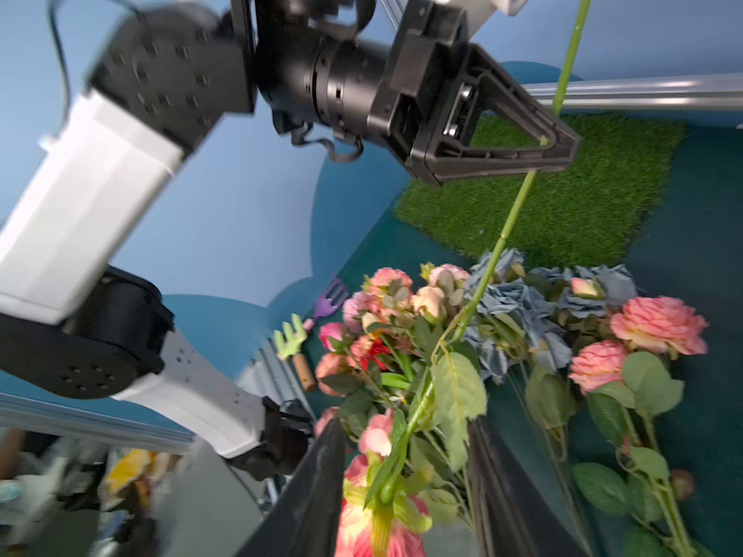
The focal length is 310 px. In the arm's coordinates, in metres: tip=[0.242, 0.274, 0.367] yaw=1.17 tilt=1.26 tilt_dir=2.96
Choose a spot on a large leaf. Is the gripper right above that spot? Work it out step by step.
Large leaf: at (603, 488)
Where the gripper would land: (593, 532)
Gap right in the picture ~ 0.023 m
Gap up in the picture ~ 0.030 m
Picture right, in the arm's axes = (cos(yaw), sin(yaw)) = (cos(1.17), sin(1.17)) = (0.390, 0.921)
Picture up, in the arm's axes = (-sin(yaw), cos(yaw)) = (-0.921, 0.390)
Move = gap right * picture right + gap up * picture up = 0.023 * (0.390, 0.921) + 0.030 * (-0.921, 0.390) = (-0.019, 0.033) m
Goal = tip + move = (0.242, 0.274) + (-0.019, 0.033) = (0.223, 0.307) m
Length of the move = sqrt((-0.019)**2 + 0.033**2) = 0.038 m
Lined up (within 0.02 m)? 0.038 >= 0.02, so no
